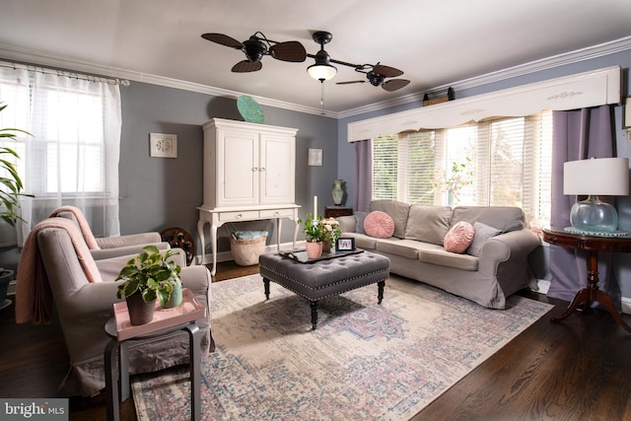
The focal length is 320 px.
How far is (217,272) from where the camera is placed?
4062 millimetres

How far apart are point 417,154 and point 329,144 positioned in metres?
1.69

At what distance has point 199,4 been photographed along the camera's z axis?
2.29m

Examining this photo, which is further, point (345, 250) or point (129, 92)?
point (129, 92)

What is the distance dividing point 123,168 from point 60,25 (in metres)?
1.56

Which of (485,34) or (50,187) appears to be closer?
(485,34)

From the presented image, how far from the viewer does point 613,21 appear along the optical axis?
248 centimetres

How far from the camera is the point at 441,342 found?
2.30 meters

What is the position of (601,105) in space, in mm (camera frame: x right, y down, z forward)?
(2566, -936, 2859)

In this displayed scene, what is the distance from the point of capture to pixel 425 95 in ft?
14.0

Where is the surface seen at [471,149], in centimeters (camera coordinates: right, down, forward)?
(194, -76, 396)

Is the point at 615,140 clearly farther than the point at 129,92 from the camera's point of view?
No

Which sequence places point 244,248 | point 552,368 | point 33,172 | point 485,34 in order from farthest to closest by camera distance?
1. point 244,248
2. point 33,172
3. point 485,34
4. point 552,368

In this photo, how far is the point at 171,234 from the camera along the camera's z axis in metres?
4.03

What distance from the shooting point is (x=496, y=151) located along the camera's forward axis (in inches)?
147

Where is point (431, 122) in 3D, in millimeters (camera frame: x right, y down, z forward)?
(1503, -1138, 4141)

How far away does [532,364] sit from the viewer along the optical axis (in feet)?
6.70

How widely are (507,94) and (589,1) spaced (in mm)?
1255

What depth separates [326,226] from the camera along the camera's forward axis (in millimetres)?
3035

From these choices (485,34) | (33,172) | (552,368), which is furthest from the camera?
(33,172)

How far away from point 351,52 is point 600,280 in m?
3.16

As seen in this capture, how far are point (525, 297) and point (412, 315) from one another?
4.45ft

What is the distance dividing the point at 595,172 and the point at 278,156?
134 inches
